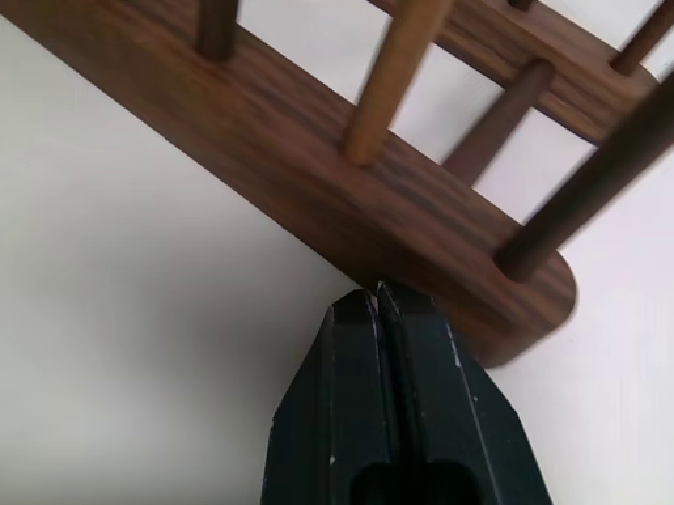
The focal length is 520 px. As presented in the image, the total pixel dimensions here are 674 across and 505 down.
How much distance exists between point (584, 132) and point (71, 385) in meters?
0.174

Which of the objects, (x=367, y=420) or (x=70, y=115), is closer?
(x=367, y=420)

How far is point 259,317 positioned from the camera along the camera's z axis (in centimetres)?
10.7

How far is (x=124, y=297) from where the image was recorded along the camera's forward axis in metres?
0.103

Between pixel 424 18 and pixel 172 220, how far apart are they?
0.068m

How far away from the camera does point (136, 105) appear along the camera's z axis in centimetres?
11.7

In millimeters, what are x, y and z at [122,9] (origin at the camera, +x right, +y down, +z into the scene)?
(-45, -50, 108)

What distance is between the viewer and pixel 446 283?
0.312 feet

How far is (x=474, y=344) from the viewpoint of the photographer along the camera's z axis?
101 mm

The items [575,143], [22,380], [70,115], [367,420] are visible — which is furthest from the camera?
[575,143]

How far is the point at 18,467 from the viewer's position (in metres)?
0.083

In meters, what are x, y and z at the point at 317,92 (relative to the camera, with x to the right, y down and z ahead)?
(-0.004, -0.033, 0.107)

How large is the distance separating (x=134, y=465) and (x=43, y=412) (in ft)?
0.061

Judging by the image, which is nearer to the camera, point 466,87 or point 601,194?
point 601,194

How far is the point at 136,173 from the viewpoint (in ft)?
0.394

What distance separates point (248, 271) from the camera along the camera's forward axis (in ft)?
0.368

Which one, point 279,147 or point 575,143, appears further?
point 575,143

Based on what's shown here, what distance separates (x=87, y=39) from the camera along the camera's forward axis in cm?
11.3

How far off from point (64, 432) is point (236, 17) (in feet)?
0.273

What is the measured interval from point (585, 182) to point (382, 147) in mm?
40

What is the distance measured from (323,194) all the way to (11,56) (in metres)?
0.094

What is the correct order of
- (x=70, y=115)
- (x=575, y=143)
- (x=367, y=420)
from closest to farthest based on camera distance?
(x=367, y=420)
(x=70, y=115)
(x=575, y=143)

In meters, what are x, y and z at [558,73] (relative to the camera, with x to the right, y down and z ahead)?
(0.074, -0.059, 0.175)
